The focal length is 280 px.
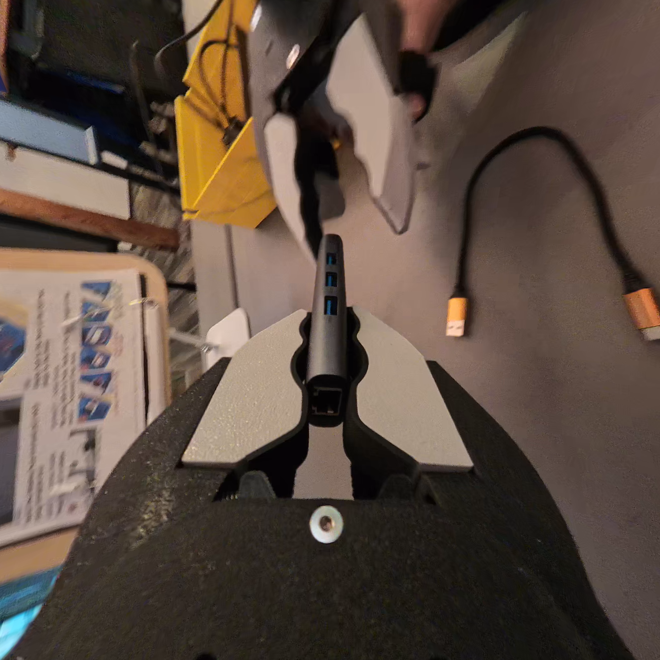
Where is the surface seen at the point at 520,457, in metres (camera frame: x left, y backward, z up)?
(-0.045, -0.065, -0.030)

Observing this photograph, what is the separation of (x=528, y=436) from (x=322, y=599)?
8.00 inches

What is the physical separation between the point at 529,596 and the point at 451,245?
228mm

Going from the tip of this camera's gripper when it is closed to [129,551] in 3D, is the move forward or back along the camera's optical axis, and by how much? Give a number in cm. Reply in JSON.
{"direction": "back", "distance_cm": 9.5}

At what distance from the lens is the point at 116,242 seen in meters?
0.824

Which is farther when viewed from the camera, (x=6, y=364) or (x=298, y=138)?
(x=6, y=364)

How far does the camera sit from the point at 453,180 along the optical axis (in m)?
0.230

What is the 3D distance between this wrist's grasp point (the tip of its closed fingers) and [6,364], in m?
0.374

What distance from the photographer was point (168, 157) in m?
3.089

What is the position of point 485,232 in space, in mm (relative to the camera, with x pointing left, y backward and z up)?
(-119, -212, 75)

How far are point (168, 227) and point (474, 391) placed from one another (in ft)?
12.119

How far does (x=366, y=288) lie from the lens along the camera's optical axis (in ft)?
0.948

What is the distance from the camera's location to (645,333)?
0.497 ft

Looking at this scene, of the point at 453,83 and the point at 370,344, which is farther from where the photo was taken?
the point at 453,83

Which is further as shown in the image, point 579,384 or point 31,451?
point 31,451

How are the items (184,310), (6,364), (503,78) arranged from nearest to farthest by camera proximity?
(503,78) < (6,364) < (184,310)

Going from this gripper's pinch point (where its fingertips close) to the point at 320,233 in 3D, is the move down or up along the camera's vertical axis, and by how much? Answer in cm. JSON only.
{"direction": "up", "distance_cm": 5.3}

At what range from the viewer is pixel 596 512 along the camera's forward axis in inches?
6.44

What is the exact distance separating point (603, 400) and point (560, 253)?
0.307 feet

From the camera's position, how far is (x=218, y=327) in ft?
1.717

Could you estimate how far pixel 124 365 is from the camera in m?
0.329

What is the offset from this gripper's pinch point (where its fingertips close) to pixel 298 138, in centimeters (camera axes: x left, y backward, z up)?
(1.7, -1.5, 10.2)

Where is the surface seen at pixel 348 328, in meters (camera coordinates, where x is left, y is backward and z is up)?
(-0.008, -0.123, 0.001)

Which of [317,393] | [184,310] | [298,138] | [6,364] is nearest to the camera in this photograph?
[317,393]

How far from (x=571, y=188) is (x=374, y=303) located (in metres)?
0.164

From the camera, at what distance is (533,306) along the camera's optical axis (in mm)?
189

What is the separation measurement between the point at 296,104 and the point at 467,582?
8.52 inches
